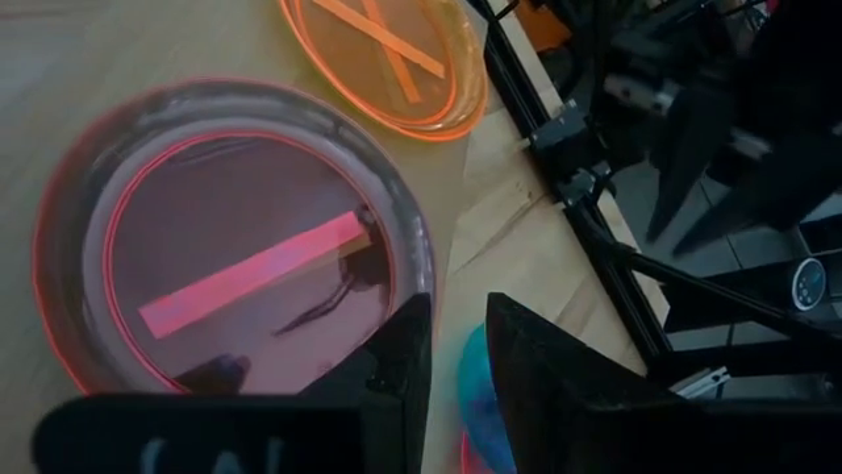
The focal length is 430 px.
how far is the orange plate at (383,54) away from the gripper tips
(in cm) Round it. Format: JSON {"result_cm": 21}
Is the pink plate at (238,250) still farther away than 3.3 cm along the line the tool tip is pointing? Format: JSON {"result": true}
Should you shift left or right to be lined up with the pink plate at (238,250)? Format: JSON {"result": "left"}
